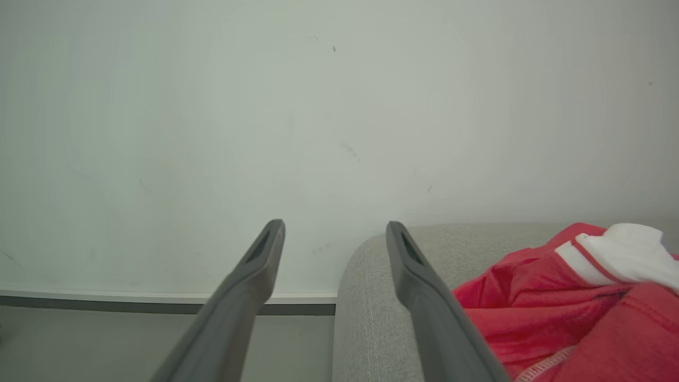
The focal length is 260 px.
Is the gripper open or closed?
The gripper is open, with a clear gap between its two fingers.

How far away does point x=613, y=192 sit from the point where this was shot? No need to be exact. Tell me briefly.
50 cm, roughly.

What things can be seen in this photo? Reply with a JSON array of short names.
["gripper fingers", "red and white cloth", "grey upholstered surface", "pale wall", "floor"]

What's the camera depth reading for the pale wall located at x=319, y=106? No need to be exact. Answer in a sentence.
Its depth is about 45 cm.

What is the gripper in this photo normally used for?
It is normally used to grasp and hold objects so they can be picked up and moved.

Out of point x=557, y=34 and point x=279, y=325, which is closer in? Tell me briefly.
Looks like point x=557, y=34.

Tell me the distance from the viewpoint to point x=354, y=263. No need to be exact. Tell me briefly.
About 38 cm.

